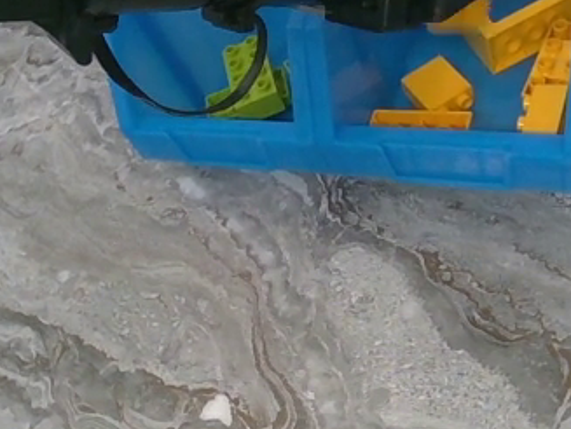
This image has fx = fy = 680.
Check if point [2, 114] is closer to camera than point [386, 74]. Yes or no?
No.

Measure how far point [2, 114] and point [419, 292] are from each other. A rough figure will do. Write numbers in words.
Forty-five centimetres.

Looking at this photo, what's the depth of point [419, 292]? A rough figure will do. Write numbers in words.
Thirty-nine centimetres.

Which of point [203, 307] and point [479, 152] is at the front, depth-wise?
Point [479, 152].

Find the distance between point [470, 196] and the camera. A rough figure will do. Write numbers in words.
Forty-two centimetres.

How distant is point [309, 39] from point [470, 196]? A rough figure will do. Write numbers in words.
Thirteen centimetres.

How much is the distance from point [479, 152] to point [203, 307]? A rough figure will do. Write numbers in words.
Twenty centimetres.

